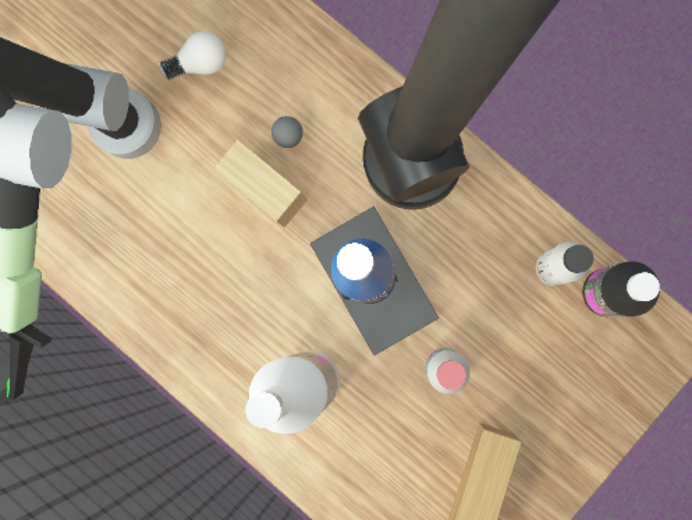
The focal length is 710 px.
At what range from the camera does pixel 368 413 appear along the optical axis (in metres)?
0.898

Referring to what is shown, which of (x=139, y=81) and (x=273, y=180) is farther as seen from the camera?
(x=139, y=81)

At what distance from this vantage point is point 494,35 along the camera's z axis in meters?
0.489

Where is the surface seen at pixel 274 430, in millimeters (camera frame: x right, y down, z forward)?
(-71, 170, 713)

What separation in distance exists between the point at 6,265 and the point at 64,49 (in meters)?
0.438

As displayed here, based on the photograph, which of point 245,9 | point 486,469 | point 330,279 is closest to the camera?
point 486,469

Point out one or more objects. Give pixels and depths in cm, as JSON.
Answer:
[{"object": "block", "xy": [261, 183], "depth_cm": 87.5}, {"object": "bottle", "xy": [564, 264], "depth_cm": 76.6}, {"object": "bulb", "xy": [197, 56], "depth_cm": 90.6}]

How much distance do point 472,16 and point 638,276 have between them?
15.28 inches

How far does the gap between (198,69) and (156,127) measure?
0.092 meters

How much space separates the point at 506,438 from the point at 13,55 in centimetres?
64.1

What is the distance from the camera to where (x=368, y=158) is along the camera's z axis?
891 mm

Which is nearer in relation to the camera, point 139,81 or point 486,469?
point 486,469

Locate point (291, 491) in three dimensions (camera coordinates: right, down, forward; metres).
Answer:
(-0.068, 0.292, 0.898)

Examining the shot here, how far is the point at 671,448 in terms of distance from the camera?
167.3 cm

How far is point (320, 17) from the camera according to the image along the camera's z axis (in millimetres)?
947

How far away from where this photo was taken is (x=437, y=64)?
1.864ft

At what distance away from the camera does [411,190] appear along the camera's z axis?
31.77 inches

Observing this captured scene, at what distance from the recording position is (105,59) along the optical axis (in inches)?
38.11
